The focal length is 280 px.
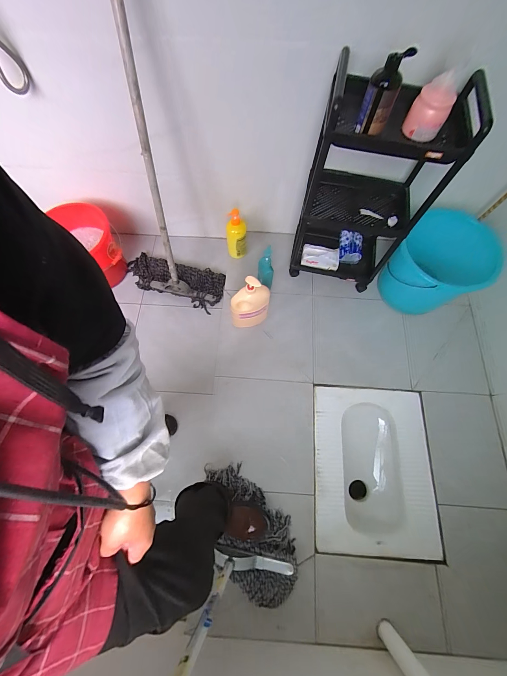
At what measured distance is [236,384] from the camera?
43.59 inches

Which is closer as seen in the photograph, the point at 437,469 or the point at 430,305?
the point at 437,469

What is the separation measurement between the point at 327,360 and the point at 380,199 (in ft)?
2.095

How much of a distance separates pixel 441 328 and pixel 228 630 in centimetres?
129.4

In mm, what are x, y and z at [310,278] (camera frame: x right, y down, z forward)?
(253, -264, 1236)

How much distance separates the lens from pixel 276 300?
1223 mm

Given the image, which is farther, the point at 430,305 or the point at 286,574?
the point at 430,305

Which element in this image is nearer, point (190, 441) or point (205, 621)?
point (205, 621)

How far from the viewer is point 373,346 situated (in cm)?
117.6

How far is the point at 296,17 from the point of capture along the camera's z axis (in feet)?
1.591

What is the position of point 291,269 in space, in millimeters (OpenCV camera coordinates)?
(165, -299, 1215)

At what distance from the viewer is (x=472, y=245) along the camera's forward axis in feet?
3.067

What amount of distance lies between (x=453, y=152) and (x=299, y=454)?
991mm

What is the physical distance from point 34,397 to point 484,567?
1.278 m

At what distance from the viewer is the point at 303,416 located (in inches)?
41.71

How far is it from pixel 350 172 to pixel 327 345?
0.653 metres

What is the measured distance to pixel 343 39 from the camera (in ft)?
1.964

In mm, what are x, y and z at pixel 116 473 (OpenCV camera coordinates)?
(-158, 155, 318)

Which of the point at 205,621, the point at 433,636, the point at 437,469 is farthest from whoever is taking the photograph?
the point at 437,469

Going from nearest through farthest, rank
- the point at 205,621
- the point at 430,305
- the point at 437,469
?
the point at 205,621
the point at 437,469
the point at 430,305

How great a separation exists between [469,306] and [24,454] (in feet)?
4.854

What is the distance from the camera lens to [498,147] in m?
0.897

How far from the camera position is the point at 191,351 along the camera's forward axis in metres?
1.230
